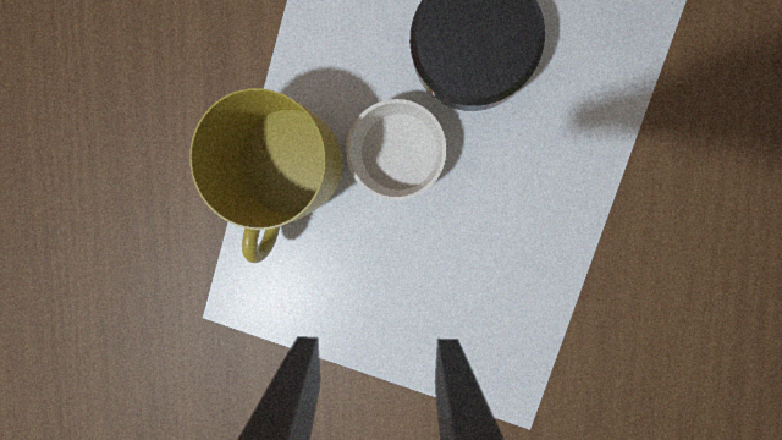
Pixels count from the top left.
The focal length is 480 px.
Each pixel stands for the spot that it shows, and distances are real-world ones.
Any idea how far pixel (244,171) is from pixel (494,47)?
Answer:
0.195 m
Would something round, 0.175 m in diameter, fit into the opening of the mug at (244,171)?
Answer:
No
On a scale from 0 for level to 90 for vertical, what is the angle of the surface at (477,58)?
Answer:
0°
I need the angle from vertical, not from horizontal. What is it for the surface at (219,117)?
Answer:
1°
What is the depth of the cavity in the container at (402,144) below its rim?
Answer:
0.025 m
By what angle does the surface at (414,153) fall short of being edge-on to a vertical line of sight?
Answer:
90°
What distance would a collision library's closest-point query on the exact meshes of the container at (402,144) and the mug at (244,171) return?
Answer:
0.006 m
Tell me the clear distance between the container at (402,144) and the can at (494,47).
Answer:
0.011 m
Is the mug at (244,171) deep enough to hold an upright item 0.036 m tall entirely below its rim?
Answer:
Yes
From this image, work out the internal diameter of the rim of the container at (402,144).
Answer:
0.062 m
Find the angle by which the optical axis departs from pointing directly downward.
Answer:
8°
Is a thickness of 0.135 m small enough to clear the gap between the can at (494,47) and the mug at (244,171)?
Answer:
No
